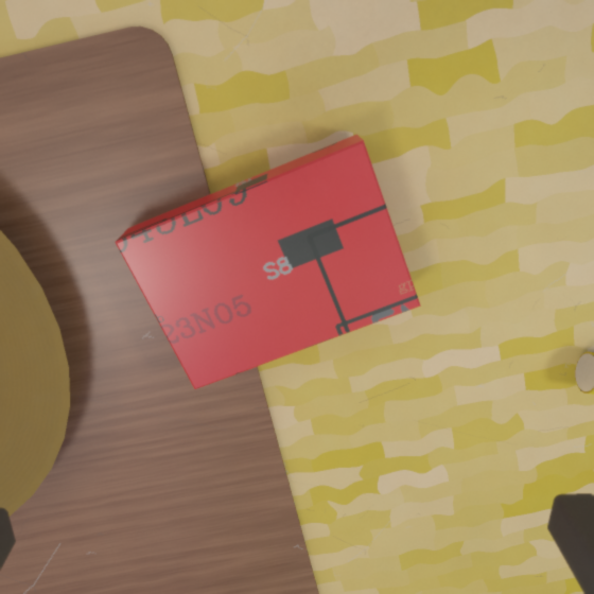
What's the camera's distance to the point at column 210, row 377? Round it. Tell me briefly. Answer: Along the camera's viewing axis, the point at column 210, row 377 is 23 cm out.
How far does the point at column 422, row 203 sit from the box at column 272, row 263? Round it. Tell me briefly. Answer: Straight-line distance, the box at column 272, row 263 to the point at column 422, row 203: 7 cm.
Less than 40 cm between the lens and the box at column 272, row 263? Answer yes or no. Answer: Yes.
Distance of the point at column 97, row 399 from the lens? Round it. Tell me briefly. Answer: The camera sees the point at column 97, row 399 at a depth of 26 cm.
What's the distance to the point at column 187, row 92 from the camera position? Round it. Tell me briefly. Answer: The camera sees the point at column 187, row 92 at a depth of 21 cm.
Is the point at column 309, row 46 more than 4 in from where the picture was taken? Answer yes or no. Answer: Yes.
